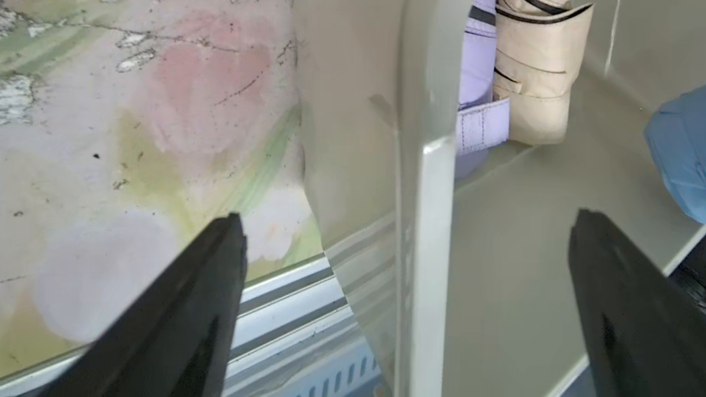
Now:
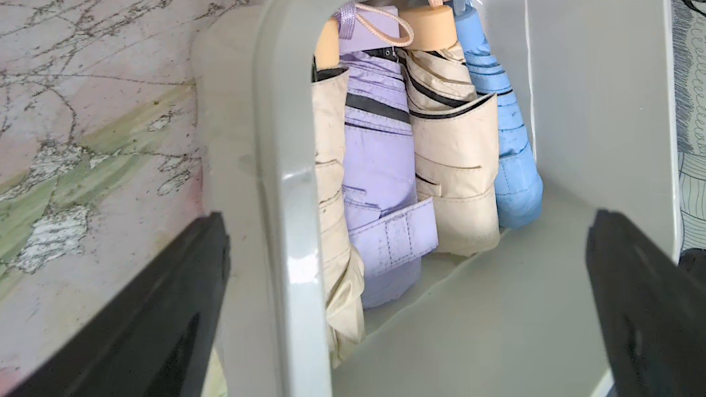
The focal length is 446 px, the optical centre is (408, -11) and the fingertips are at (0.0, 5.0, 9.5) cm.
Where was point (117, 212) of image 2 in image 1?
[68, 85]
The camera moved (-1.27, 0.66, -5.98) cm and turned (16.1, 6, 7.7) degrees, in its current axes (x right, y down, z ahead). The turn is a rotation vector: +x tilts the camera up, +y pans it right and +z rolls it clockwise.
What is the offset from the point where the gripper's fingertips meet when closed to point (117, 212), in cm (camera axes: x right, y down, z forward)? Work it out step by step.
In image 1: (68, 85)
Lens distortion: small
Without the rotation = (68, 85) rotated by (-16.1, -6, -7.7) degrees = (-37, 309)
Shift in x = -37 - 117 = -154 px
Pixels from centre = -37 - 408 = -445 px
Depth = (focal length * move right - pixels from centre * move ahead) / shift = (446 * (-1.27) - (-445) * (-5.98)) / (-154) = (-566.42 - 2661.1) / (-154) = -3227.52 / (-154) = 21.0 cm
Right of the camera ≈ -13.7 cm
Down from the camera ≈ 9.9 cm
From the fingertips = (right, down, depth) - fingertips = (-13.7, 9.9, 21.0) - (0.0, 5.0, 9.5) = (-13.7, 4.9, 11.5) cm
Would closing now pinch that exact spot? no
